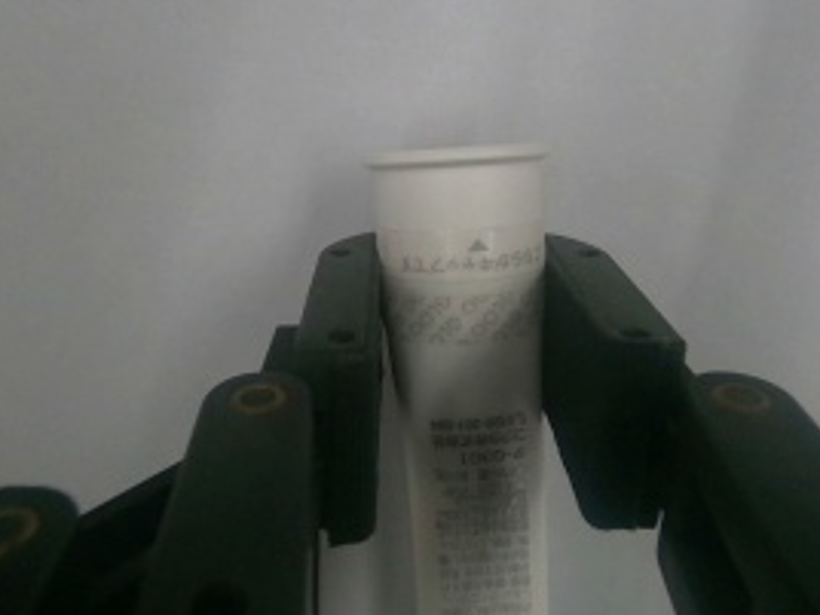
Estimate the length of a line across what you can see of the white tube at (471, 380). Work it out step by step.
Actual span ~ 1.8 cm
Endpoints: (394, 381), (535, 380)
Apparent span = sqrt((535 - 394)**2 + (381 - 380)**2) = 141 px
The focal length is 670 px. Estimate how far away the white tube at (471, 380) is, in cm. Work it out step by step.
Distance from the camera = focal length * actual span / apparent span = 670 * 1.8 / 141 = 8.6 cm
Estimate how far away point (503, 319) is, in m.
0.08
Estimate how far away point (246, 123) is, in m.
0.11
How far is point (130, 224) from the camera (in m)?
0.11
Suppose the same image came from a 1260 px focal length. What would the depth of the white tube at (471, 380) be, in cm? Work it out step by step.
Distance from the camera = focal length * actual span / apparent span = 1260 * 1.8 / 141 = 16.1 cm
